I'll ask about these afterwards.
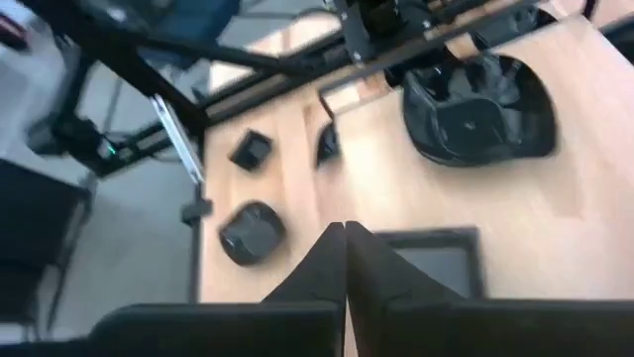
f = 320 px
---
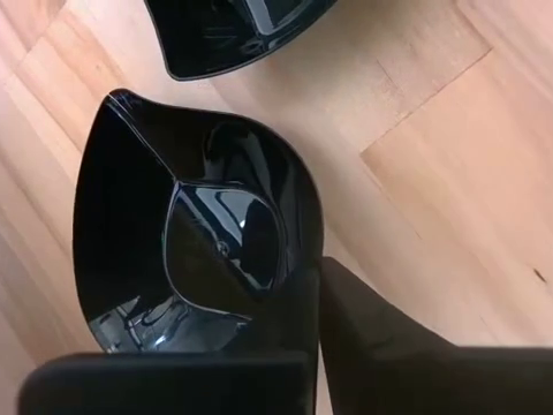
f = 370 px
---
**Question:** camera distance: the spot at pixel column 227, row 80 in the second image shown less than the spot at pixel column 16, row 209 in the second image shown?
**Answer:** Yes

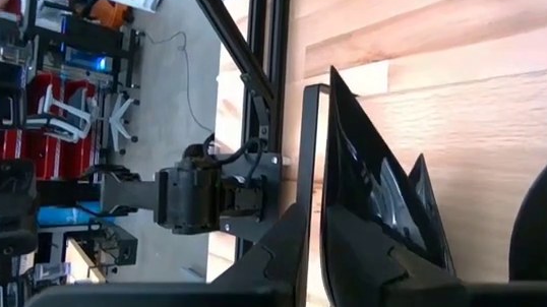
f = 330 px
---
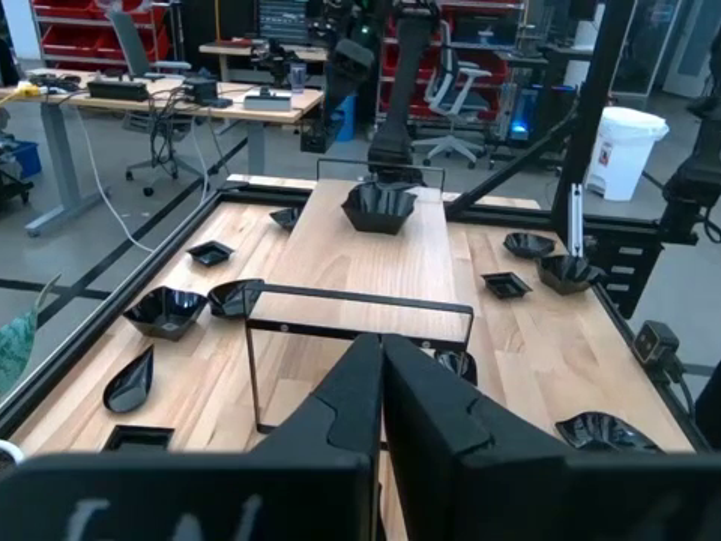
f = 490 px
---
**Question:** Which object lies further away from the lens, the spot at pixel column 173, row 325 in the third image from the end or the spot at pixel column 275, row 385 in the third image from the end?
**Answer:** spot at pixel column 173, row 325 in the third image from the end

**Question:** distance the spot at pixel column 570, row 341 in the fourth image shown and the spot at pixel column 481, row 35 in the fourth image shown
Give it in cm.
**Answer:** 417.3

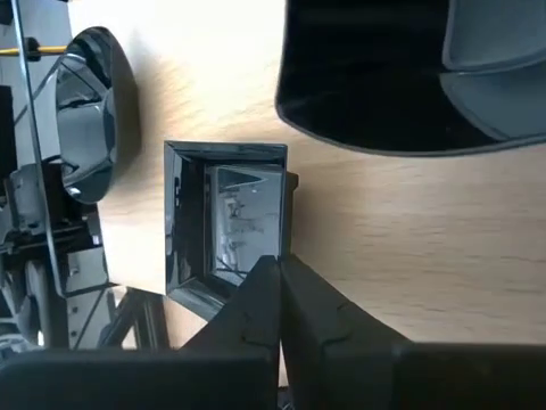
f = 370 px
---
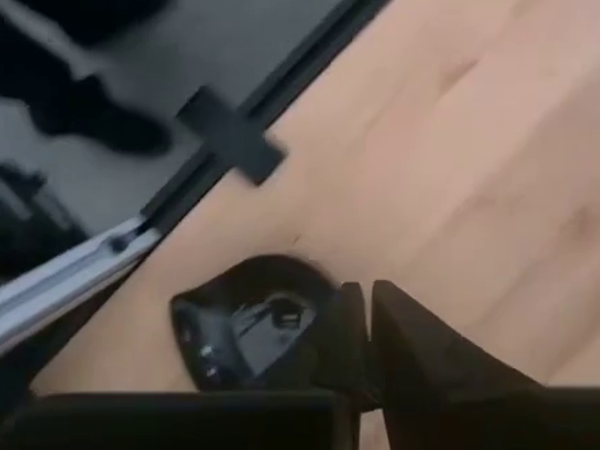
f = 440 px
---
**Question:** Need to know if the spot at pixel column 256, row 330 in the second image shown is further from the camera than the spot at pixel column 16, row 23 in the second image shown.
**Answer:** No

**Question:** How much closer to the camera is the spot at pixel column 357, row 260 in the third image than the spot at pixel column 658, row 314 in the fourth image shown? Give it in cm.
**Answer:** 232.8

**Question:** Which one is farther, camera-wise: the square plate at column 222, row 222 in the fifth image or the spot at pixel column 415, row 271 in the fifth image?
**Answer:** square plate at column 222, row 222 in the fifth image

